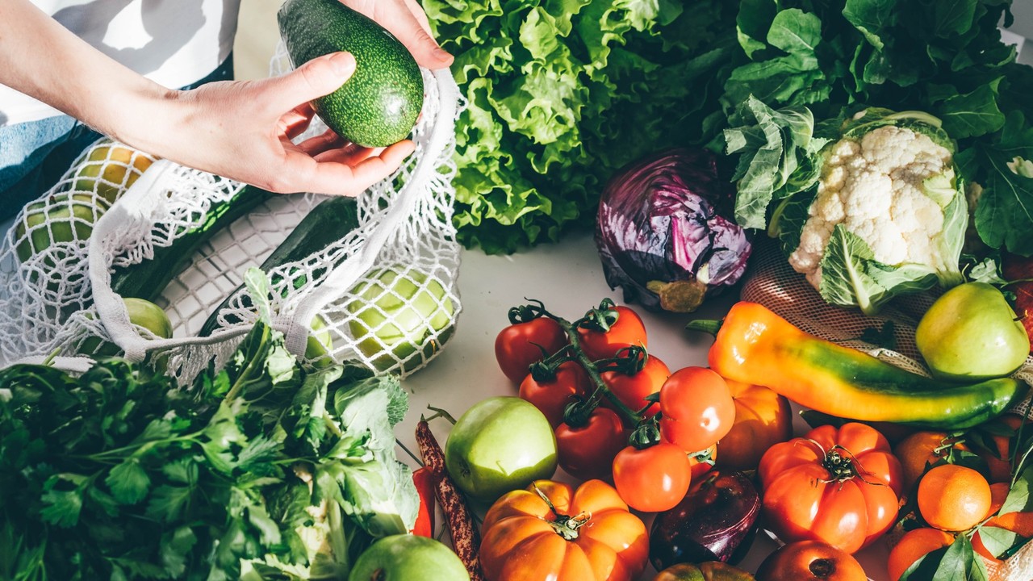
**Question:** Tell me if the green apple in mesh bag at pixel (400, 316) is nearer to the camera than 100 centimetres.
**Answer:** Yes.

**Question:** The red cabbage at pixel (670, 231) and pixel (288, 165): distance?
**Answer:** ~28.4 centimetres.

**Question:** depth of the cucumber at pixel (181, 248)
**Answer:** ~71.8 centimetres.

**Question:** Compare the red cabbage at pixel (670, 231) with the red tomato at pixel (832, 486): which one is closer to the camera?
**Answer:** The red tomato.

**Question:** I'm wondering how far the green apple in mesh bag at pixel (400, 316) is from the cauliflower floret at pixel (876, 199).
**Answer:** ~35.0 centimetres.

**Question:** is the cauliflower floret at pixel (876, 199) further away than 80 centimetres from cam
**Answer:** No.

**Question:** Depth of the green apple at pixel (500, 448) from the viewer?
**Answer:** ~58.9 centimetres.

